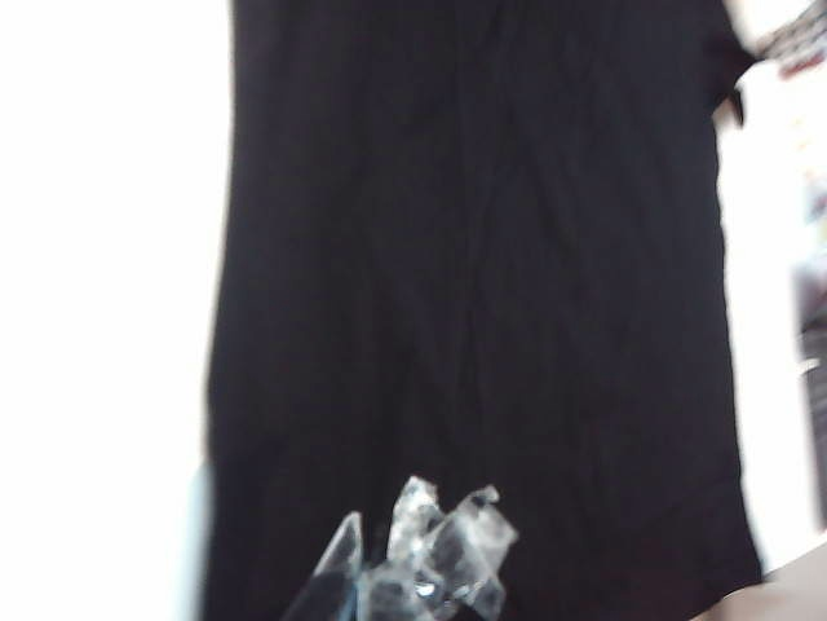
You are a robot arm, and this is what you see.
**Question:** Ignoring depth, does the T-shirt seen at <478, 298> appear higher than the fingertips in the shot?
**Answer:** yes

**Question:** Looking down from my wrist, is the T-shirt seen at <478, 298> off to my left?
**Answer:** no

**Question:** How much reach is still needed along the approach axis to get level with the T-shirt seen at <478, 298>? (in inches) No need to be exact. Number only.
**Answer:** 7

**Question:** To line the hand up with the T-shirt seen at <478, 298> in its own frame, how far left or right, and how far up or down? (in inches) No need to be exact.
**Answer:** 1 right / 2 down

